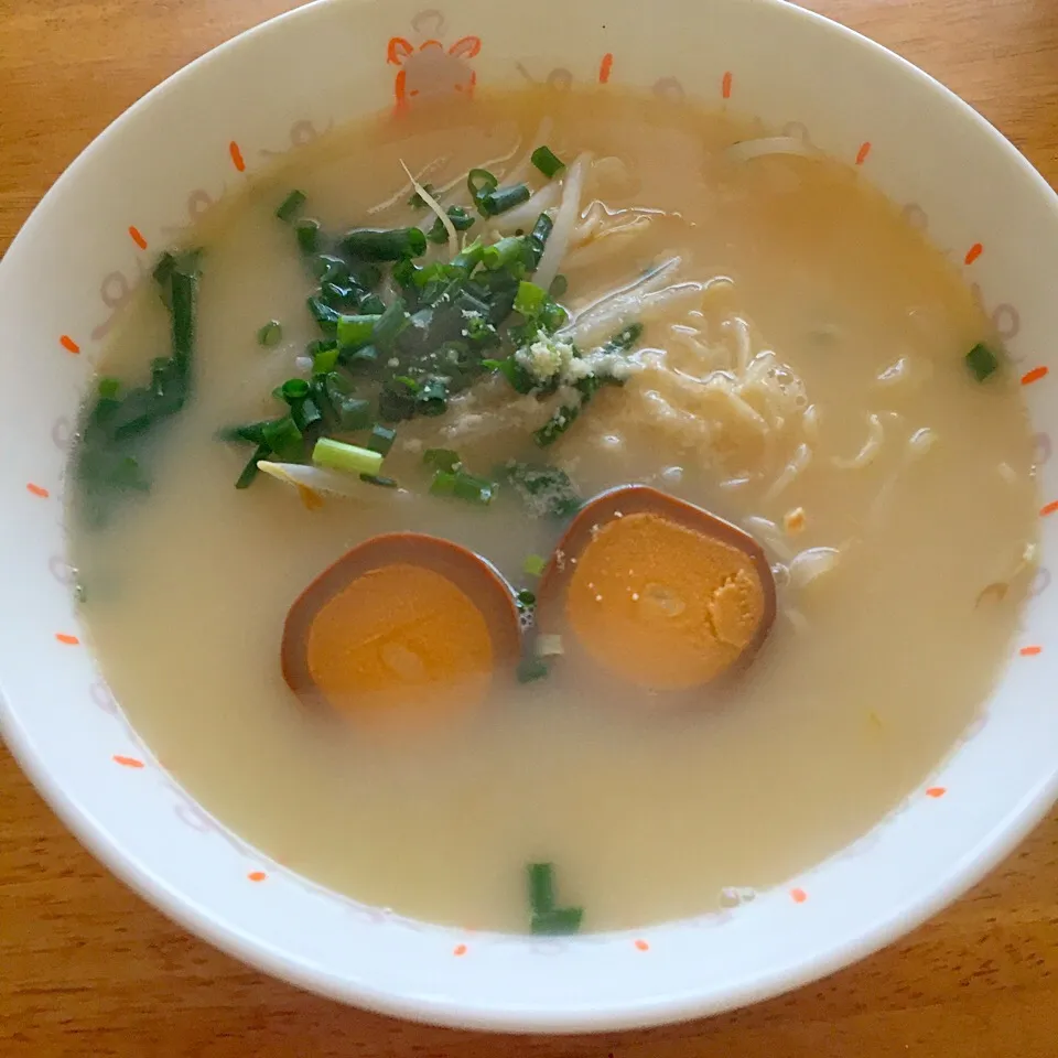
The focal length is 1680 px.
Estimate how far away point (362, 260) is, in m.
0.324
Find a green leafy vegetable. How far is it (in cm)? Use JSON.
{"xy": [139, 403], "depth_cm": 31.4}
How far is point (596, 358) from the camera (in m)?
0.315
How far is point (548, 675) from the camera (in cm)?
30.1
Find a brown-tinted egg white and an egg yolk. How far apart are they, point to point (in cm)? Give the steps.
Brown-tinted egg white: at (401, 632), depth: about 29.3 cm
Egg yolk: at (662, 602), depth: about 29.5 cm
Offset across the image: about 4.6 cm
Depth offset = 29.5 - 29.3 = 0.2 cm
Total distance = sqrt(offset across the image^2 + depth offset^2) = sqrt(4.6^2 + 0.2^2) = 4.6 cm
